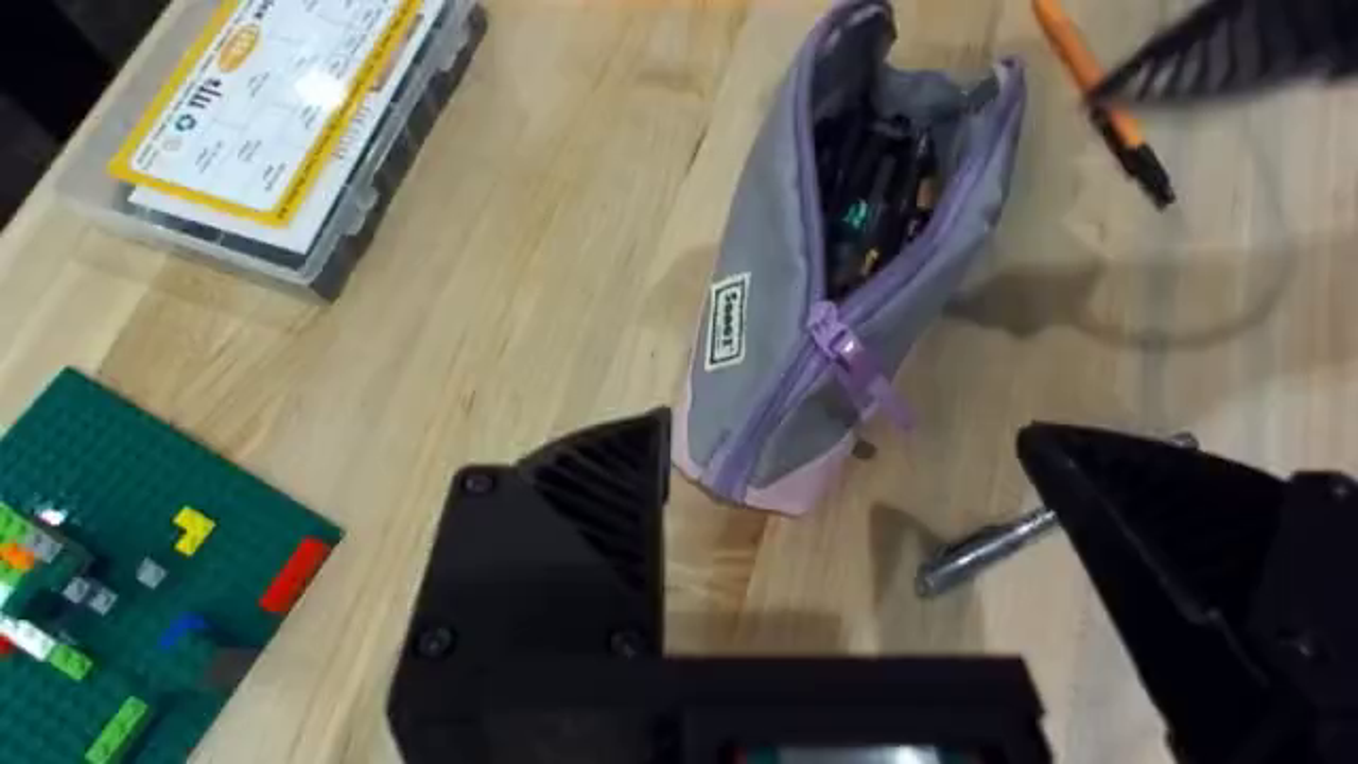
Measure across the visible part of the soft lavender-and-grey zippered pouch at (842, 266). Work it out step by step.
True span ≈ 9.8 cm
Edge pixels: (730, 217), (938, 309)
Apparent span = √((938 − 730)² + (309 − 217)²) = 227 px
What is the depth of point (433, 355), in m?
0.372
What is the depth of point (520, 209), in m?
0.401
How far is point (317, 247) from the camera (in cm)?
35.3
